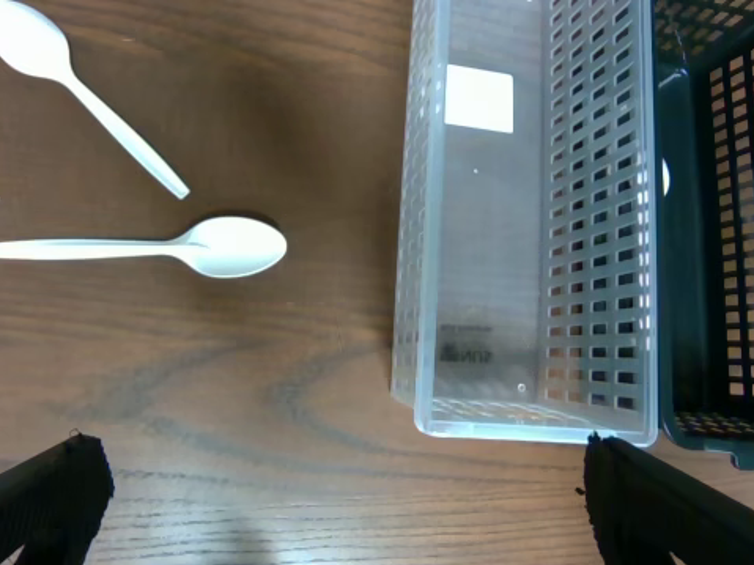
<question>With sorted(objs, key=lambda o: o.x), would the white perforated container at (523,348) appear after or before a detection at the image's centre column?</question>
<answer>after</answer>
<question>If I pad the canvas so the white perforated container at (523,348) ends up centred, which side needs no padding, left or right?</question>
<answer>left</answer>
